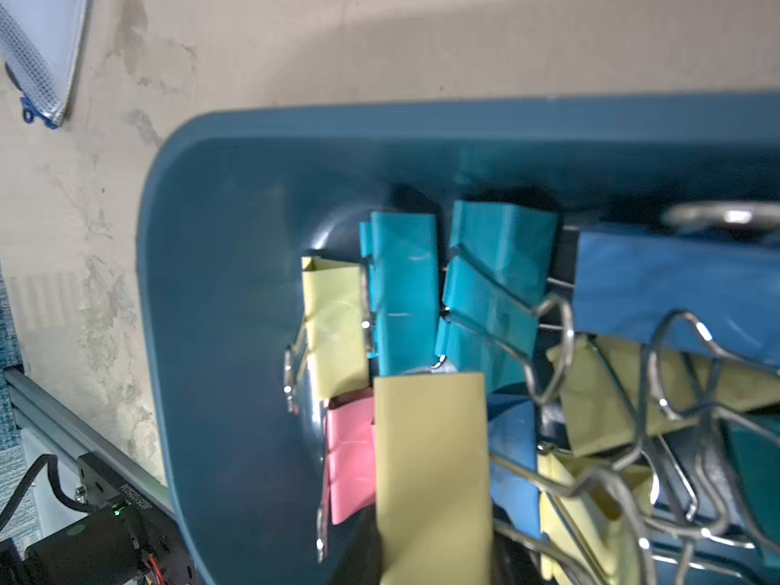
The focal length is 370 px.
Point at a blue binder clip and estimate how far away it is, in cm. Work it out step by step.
Location: (400, 247)
Edge pixels: (367, 294), (437, 291)
Size in the image = √((437 - 367)² + (294 - 291)²) = 70 px
Real size ≈ 2.4 cm
Distance = focal length · real size / size in the image = 370 · 2.4 / 70 = 12.7 cm
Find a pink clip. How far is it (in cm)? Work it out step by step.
Location: (349, 420)
Edge pixels: (349, 402), (351, 514)
Size in the image = √((351 - 349)² + (514 - 402)²) = 112 px
Real size ≈ 4.8 cm
Distance = focal length · real size / size in the image = 370 · 4.8 / 112 = 15.9 cm
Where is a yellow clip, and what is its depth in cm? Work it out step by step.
Location: (432, 438)
Edge pixels: (377, 505), (491, 502)
Size in the image = √((491 - 377)² + (505 - 502)²) = 114 px
Real size ≈ 2.5 cm
Distance = focal length · real size / size in the image = 370 · 2.5 / 114 = 8.1 cm
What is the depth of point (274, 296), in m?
0.160
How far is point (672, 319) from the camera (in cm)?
8.1
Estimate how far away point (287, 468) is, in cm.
17.6
